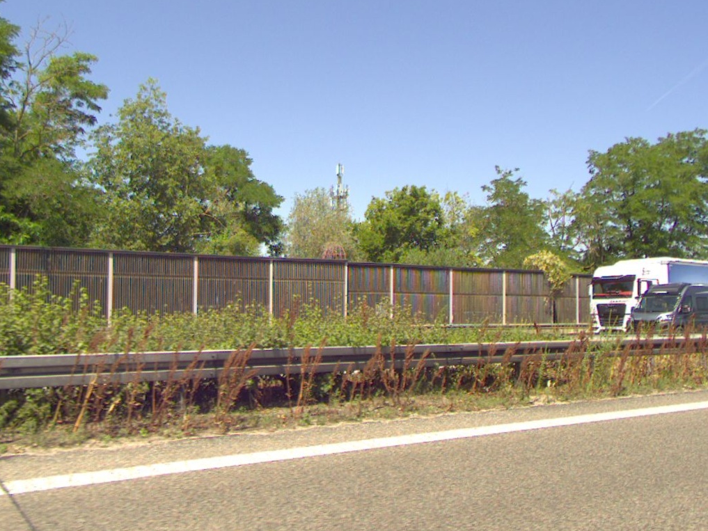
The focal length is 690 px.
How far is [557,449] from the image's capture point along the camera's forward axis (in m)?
6.60

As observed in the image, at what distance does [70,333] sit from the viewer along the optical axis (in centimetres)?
746

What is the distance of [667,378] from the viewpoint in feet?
39.3

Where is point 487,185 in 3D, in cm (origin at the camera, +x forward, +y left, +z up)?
(5652, -1026, 605)

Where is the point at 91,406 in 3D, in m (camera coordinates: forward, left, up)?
(6.26, 2.51, -1.30)

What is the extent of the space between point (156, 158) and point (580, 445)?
28681 millimetres

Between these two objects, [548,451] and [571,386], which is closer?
[548,451]

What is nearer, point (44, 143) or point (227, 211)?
point (44, 143)

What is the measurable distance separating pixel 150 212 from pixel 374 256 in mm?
12222

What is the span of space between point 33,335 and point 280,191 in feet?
113

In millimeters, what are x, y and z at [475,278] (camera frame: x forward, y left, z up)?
(41654, -6908, -713)

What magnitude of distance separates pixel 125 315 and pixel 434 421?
151 inches

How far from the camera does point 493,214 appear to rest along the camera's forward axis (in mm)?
63591

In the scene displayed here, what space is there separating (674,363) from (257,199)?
29222mm

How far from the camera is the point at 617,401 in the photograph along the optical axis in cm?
958

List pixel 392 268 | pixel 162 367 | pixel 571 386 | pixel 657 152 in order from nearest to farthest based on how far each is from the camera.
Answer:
pixel 162 367
pixel 571 386
pixel 392 268
pixel 657 152

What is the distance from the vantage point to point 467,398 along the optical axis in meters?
8.99

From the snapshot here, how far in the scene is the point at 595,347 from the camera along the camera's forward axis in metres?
11.6

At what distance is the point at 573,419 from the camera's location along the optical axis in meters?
8.07

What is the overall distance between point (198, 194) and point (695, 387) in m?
29.3

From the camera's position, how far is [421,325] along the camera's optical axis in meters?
10.1

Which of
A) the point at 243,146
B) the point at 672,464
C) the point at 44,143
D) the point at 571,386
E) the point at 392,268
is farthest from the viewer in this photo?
the point at 243,146

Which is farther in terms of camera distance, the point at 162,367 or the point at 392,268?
the point at 392,268
